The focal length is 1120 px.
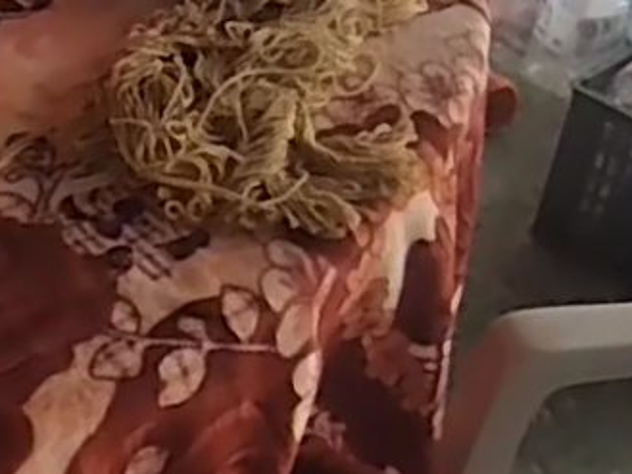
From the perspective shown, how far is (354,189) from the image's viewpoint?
2.079ft

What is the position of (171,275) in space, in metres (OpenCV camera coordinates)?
(-0.075, 0.019, 0.571)

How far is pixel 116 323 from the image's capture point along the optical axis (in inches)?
21.34

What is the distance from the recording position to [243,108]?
645 millimetres

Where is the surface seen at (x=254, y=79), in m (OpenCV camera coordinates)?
(-0.037, -0.094, 0.659)

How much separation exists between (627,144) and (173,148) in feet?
3.859

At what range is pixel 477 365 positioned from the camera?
2.769 ft

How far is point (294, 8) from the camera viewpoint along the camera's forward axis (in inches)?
29.37

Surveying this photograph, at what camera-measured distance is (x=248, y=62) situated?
2.200 ft

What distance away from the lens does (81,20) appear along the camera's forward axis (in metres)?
0.751

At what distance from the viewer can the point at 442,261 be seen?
699 mm

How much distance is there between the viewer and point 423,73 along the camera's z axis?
746 mm

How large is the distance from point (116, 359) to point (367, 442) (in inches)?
10.37

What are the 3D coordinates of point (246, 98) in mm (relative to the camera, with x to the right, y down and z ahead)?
(-41, -82, 650)
